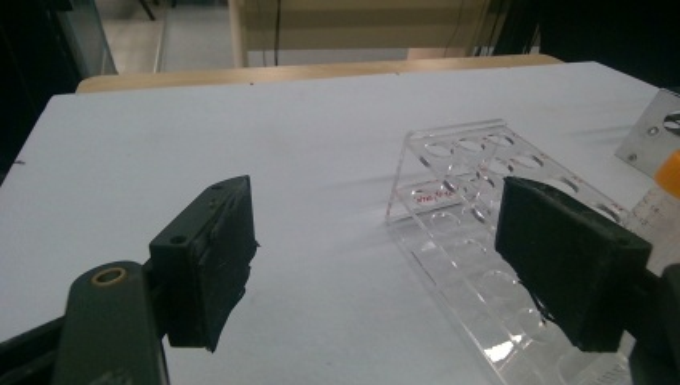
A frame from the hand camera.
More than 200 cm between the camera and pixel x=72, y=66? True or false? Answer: False.
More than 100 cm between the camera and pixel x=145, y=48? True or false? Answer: True.
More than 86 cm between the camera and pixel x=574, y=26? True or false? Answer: True.
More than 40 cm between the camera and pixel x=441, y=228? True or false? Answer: False.
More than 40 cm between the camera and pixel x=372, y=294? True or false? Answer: False.
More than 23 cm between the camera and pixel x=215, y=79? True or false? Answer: True.
